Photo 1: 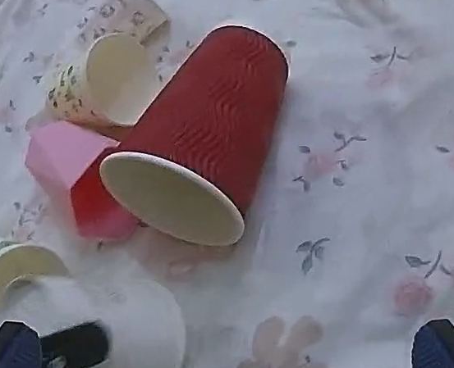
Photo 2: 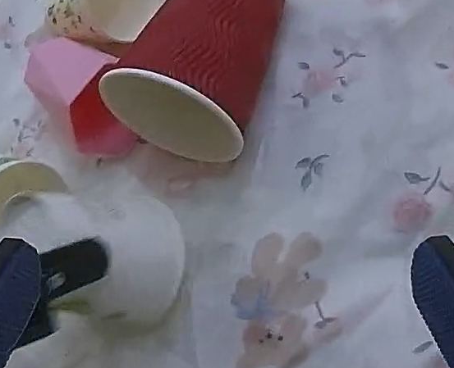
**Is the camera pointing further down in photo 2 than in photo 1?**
yes

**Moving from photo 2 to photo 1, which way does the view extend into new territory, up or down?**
up

